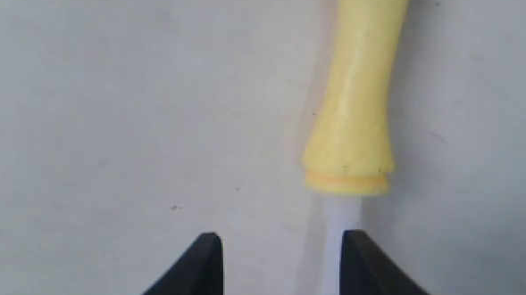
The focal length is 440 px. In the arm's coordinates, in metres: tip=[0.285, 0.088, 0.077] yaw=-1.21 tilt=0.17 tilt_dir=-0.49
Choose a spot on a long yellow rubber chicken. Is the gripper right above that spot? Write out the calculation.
Long yellow rubber chicken: at (348, 159)
Spot straight below the gripper: (253, 164)
Error right in the picture ≈ 0.036 m
Error up in the picture ≈ 0.011 m
Picture right, in the arm's axes = (cos(yaw), sin(yaw)) = (cos(-1.21), sin(-1.21)) = (0.353, -0.936)
Picture up, in the arm's axes = (-sin(yaw), cos(yaw)) = (0.936, 0.353)
Move = error right × picture right + error up × picture up = 0.036 × (0.353, -0.936) + 0.011 × (0.936, 0.353) = (0.023, -0.030) m
Goal = tip + move = (0.285, 0.088) + (0.023, -0.030) = (0.308, 0.058) m
Length of the move = √(0.023² + (-0.030)²) = 0.038 m
Lined up (within 0.02 m)? 0.038 ≥ 0.02, so no
